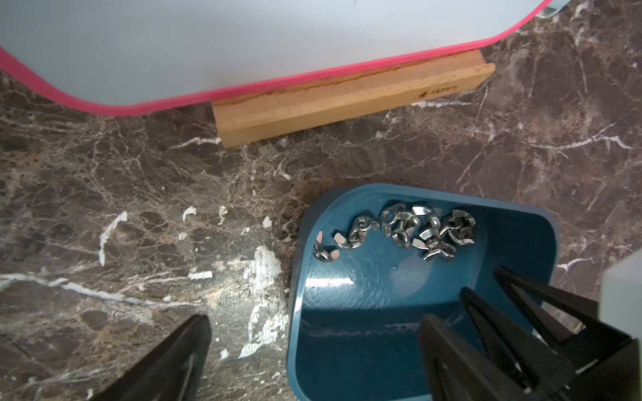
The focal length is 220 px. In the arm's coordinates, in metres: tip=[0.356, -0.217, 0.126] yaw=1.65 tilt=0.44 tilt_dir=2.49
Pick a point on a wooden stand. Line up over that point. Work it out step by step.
Wooden stand: at (252, 117)
Going straight down, the gripper lands at: (276, 243)
Gap right in the picture ≈ -0.018 m
Gap up in the picture ≈ 0.088 m
Picture right, in the arm's axes = (cos(yaw), sin(yaw)) = (cos(1.65), sin(1.65)) = (-0.079, 0.997)
Picture up, in the arm's axes = (-sin(yaw), cos(yaw)) = (-0.997, -0.079)
Move = gap right * picture right + gap up * picture up = -0.018 * (-0.079, 0.997) + 0.088 * (-0.997, -0.079) = (-0.086, -0.025) m
New position = tip + move = (0.356, -0.217) + (-0.086, -0.025) = (0.270, -0.242) m
Length of the move = sqrt((-0.086)^2 + (-0.025)^2) = 0.090 m
Already lined up (within 0.02 m)? 0.090 >= 0.02, so no
